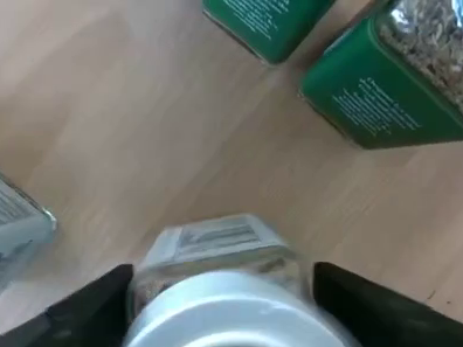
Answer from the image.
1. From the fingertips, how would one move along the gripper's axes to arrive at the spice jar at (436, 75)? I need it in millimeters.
right 46, then up 56, then back 8
